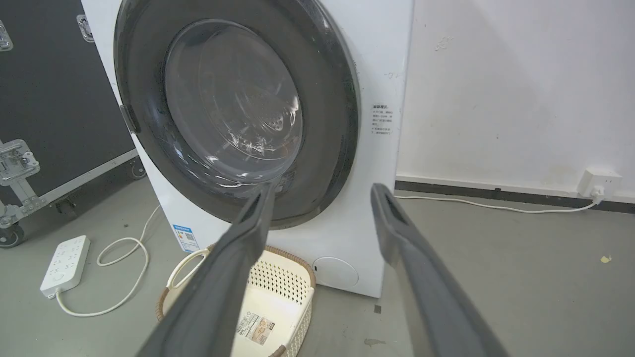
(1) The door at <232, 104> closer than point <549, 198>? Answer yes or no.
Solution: yes
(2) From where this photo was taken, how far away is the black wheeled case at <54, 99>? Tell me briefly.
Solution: From the viewpoint of this photo, the black wheeled case at <54, 99> is 0.855 meters away.
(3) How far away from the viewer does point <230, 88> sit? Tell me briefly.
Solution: The estimated depth of point <230, 88> from the camera is 0.473 meters.
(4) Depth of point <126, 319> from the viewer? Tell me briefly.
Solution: From the lens, point <126, 319> is about 0.615 meters away.
